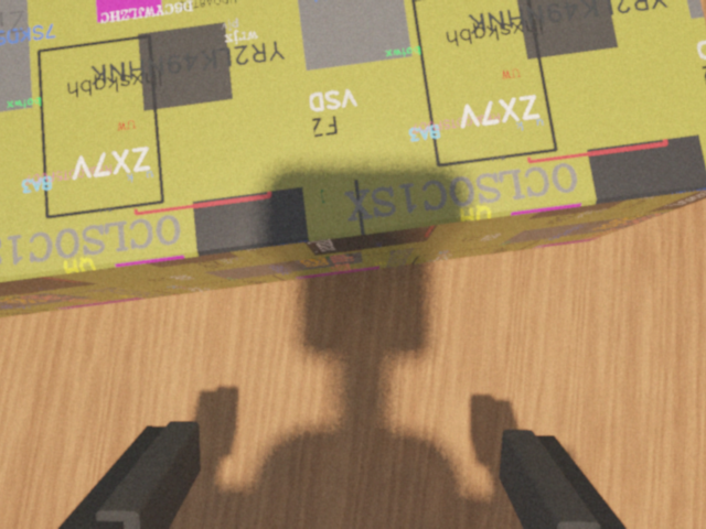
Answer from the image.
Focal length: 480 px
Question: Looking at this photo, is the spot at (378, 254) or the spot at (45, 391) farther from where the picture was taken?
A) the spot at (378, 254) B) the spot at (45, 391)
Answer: B

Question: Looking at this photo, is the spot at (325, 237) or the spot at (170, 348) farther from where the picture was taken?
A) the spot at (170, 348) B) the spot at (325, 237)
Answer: A

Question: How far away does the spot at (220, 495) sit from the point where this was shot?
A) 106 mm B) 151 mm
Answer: B

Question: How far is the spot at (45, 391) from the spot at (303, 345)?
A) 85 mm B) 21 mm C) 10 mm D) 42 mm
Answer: A

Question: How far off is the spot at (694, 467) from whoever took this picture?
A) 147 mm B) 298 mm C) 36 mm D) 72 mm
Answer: A

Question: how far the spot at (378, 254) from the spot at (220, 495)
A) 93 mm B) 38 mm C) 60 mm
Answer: A

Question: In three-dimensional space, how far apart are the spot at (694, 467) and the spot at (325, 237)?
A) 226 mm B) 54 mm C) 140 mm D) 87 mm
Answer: C

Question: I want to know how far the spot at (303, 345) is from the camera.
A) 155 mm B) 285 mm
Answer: A

